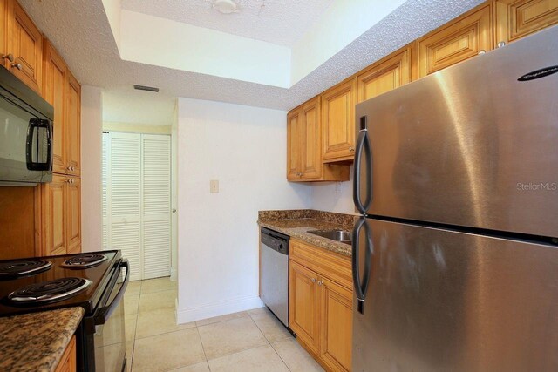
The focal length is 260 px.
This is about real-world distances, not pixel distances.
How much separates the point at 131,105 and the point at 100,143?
65 centimetres

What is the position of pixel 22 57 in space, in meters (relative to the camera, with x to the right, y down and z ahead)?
(-1.22, -0.61, 1.26)

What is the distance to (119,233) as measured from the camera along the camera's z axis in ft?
11.5

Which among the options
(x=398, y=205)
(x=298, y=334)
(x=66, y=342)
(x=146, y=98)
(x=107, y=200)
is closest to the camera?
(x=66, y=342)

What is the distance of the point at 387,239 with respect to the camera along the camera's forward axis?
1.12 m

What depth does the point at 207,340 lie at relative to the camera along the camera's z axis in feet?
7.30

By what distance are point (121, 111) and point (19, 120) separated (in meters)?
2.14

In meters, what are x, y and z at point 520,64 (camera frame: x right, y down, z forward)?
(0.66, -0.33, 0.72)

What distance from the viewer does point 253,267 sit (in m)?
2.84

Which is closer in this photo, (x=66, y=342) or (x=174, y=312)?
(x=66, y=342)

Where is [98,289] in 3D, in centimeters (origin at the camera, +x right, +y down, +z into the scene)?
(-73, 42, 108)

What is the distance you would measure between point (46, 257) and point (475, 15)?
97.8 inches

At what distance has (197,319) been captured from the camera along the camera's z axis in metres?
2.56

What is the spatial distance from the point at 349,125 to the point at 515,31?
107 centimetres

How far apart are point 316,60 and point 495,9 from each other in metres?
1.03

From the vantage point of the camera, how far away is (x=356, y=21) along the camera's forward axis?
1536 millimetres

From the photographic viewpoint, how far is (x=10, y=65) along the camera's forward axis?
1124 mm

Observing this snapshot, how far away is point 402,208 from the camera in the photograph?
1.07 meters

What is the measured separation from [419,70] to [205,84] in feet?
5.23

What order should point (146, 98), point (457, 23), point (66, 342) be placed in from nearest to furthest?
point (66, 342), point (457, 23), point (146, 98)

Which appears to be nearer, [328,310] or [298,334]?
[328,310]

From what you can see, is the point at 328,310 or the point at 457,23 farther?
the point at 328,310

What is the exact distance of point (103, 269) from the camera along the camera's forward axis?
4.38 feet
